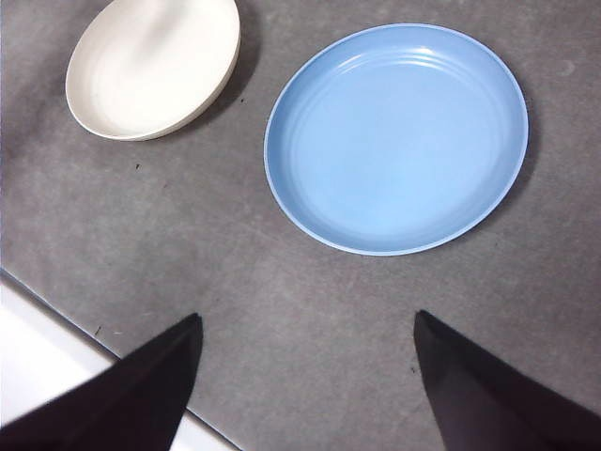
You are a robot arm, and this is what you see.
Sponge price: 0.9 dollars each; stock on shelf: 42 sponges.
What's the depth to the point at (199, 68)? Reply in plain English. Its depth is about 16.7 inches.
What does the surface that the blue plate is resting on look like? The blue plate is resting on a dark grey, mottled surface.
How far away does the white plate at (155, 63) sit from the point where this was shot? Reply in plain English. That's 17.4 inches.
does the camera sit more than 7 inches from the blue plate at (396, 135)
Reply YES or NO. YES
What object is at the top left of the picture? It is an empty off-white dish, like a plate or shallow bowl.
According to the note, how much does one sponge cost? One sponge costs 0.9 dollars.
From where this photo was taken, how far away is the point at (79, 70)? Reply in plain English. Roughly 17.7 inches.
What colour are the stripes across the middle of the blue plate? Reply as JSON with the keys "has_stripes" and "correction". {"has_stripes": false, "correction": "The blue plate is plain and has no stripes."}
